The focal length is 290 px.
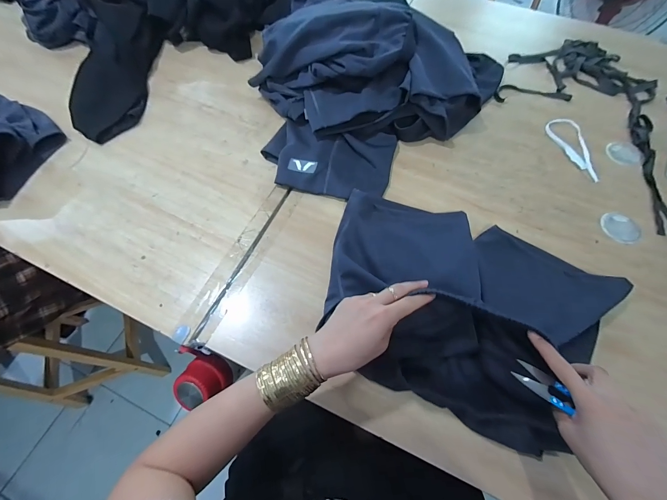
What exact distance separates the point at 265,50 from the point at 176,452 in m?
0.733

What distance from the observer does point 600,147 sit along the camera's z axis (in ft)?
2.052

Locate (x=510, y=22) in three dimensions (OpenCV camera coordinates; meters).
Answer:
(0.677, -0.871, 1.121)

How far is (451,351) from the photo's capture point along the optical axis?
1.399 feet

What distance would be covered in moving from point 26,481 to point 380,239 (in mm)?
1571

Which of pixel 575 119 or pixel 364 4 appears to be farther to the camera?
pixel 575 119

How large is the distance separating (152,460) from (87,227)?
46.1cm

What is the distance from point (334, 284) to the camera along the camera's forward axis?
19.00 inches

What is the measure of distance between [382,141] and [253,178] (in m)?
0.275

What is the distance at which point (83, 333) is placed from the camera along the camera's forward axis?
1.229 m

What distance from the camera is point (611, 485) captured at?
26.5 cm

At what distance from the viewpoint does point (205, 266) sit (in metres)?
0.511

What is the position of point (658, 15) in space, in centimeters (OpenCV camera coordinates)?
(115.0, -82.9, 103.9)

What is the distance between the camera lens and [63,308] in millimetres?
717

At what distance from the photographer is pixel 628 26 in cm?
111.7

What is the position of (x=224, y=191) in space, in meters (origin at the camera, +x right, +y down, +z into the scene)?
(-0.215, -0.116, 0.581)

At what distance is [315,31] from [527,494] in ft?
2.616

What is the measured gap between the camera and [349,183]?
56.9cm

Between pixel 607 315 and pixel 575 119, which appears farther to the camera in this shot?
pixel 575 119

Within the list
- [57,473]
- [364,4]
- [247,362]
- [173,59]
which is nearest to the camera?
[247,362]

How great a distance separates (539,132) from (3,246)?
108.2 cm

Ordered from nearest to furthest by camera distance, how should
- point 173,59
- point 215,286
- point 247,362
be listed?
1. point 247,362
2. point 215,286
3. point 173,59

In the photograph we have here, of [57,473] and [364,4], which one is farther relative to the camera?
[57,473]
